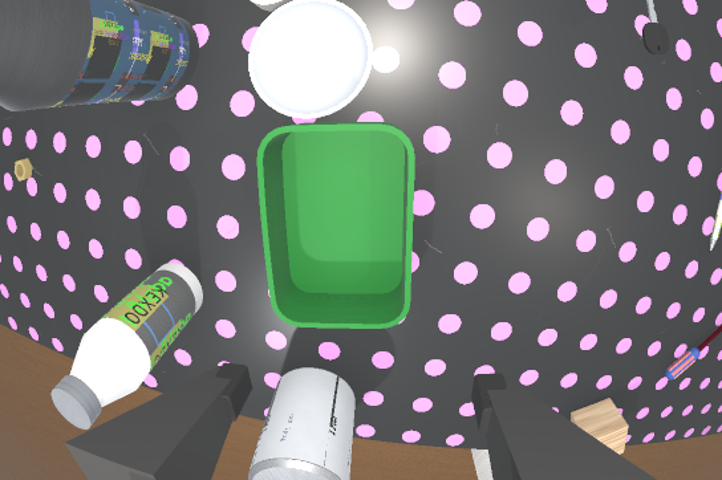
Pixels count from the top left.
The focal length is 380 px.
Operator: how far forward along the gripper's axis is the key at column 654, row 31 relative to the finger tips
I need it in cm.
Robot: It's 17.3 centimeters.
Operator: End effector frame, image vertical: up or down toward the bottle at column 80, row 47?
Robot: Should be up.
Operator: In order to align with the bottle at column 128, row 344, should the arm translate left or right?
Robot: I'm going with left.
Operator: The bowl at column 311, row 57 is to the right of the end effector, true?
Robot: No
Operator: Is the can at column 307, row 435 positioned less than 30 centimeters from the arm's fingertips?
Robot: Yes
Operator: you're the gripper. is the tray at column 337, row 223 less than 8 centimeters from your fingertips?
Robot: No
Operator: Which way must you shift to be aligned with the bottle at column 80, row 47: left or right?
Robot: Left, that's it.
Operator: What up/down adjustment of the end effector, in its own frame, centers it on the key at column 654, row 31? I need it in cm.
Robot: A correction of 16.9 centimeters up.
